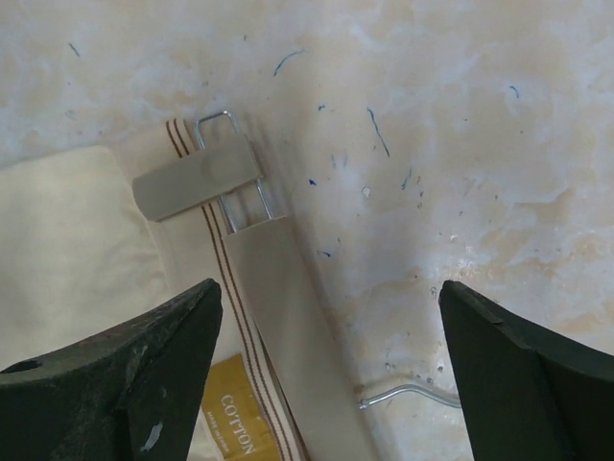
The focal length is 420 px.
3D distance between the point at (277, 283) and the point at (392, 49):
0.120 meters.
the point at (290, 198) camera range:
0.198 meters.
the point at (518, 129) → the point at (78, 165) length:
0.211 meters.
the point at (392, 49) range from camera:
0.191 meters.
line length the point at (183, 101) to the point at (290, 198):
0.069 meters.
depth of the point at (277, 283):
0.185 meters.
